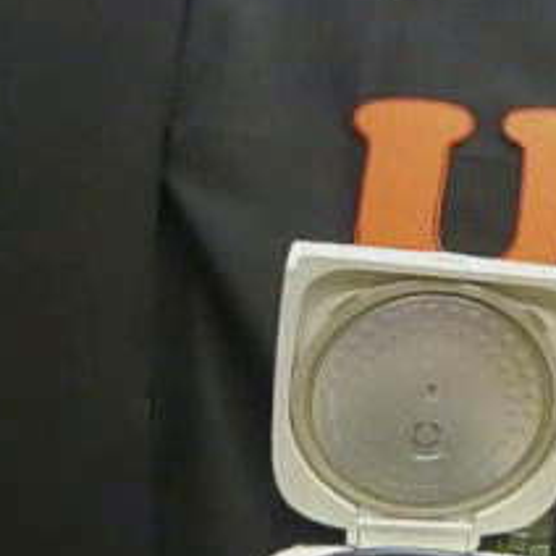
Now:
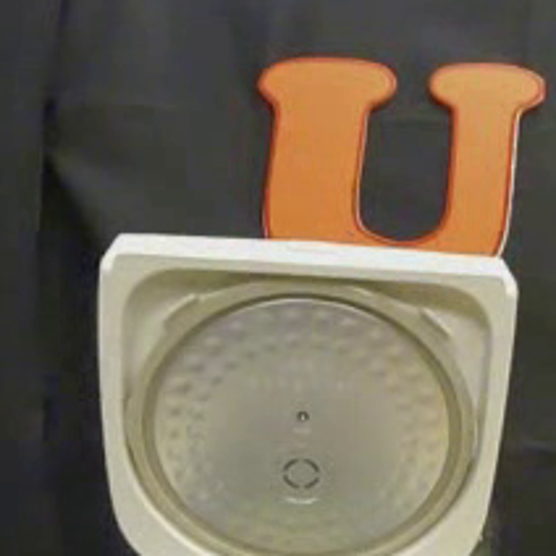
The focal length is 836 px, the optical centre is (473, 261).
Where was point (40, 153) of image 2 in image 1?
[157, 172]
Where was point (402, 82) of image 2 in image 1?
[479, 123]
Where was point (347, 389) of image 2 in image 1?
[468, 368]
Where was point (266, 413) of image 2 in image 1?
[403, 386]
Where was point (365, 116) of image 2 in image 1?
[446, 152]
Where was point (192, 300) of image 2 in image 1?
[354, 294]
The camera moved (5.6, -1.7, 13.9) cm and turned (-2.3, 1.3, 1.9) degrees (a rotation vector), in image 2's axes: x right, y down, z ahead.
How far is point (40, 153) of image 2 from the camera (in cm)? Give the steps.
In image 1: (157, 172)
Lens distortion: too large to triangulate
Depth by eye ≈ 85.8 cm
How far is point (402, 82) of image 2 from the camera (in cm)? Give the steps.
In image 1: (479, 123)
Lens distortion: too large to triangulate
Depth by eye ≈ 88.9 cm
